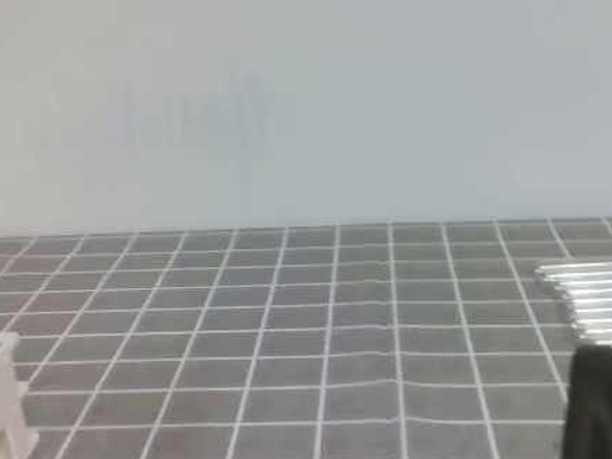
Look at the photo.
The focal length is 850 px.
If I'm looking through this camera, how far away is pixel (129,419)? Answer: about 492 millimetres
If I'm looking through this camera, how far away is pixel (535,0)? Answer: about 672 millimetres
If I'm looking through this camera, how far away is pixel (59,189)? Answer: about 785 millimetres
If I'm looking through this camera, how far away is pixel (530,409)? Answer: about 476 millimetres
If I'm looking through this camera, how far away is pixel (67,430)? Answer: about 485 millimetres
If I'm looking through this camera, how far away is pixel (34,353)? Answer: about 577 millimetres
